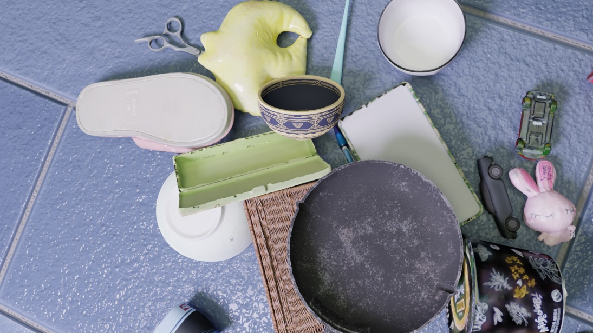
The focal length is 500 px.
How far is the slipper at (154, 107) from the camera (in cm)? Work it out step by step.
Edges: (76, 112), (234, 112)
Real size parallel to the image plane ≈ 23.1 cm
Size in pixels = 234 − 76 = 158 px
Depth = focal length × real size ÷ size in pixels = 500 × 23.1 ÷ 158 = 73.1 cm
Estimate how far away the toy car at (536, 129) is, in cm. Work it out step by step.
Edges: (540, 90), (530, 160)
Real size parallel to the image plane ≈ 9.2 cm
Size in pixels = √((540 − 530)² + (160 − 90)²) = 71 px
Depth = focal length × real size ÷ size in pixels = 500 × 9.2 ÷ 71 = 64.8 cm
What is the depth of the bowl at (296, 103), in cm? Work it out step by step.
Edges: (258, 104), (344, 104)
Real size parallel to the image plane ≈ 11.4 cm
Size in pixels = 344 − 258 = 86 px
Depth = focal length × real size ÷ size in pixels = 500 × 11.4 ÷ 86 = 66.3 cm
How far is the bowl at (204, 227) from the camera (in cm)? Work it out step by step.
Edges: (155, 203), (251, 243)
Real size parallel to the image plane ≈ 14.5 cm
Size in pixels = √((251 − 155)² + (243 − 203)²) = 104 px
Depth = focal length × real size ÷ size in pixels = 500 × 14.5 ÷ 104 = 69.7 cm
